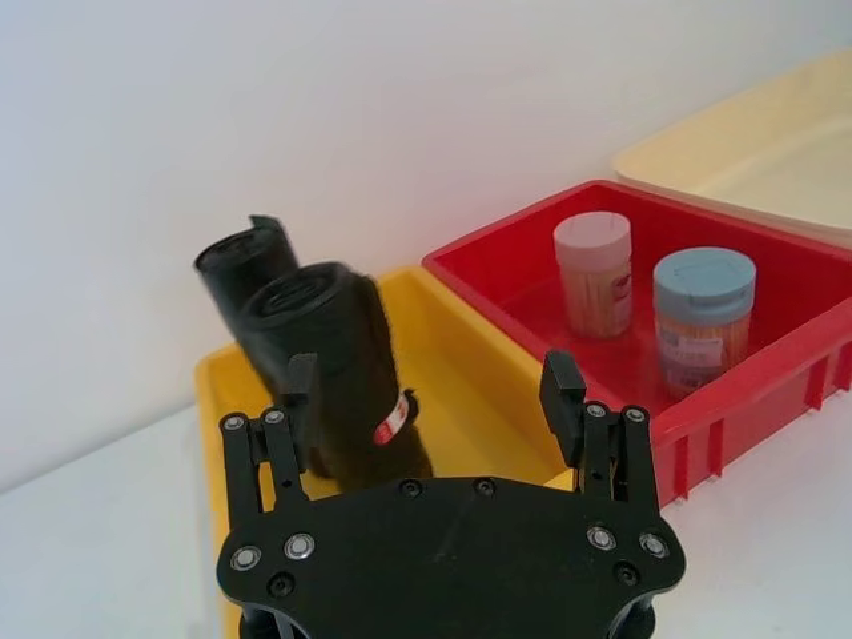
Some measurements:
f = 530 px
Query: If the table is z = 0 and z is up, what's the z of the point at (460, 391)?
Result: Roughly 0.0 inches
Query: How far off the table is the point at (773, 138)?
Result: Roughly 0.7 inches
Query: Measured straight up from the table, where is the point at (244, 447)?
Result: Roughly 6.8 inches
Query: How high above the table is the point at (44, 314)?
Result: Roughly 4.7 inches
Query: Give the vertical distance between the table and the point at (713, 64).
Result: Roughly 3.7 inches
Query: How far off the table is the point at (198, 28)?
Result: Roughly 10.3 inches
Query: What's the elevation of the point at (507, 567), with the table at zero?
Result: Roughly 6.8 inches
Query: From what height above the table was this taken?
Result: Roughly 9.9 inches
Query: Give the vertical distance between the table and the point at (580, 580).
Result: Roughly 6.7 inches
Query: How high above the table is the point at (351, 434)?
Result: Roughly 4.0 inches
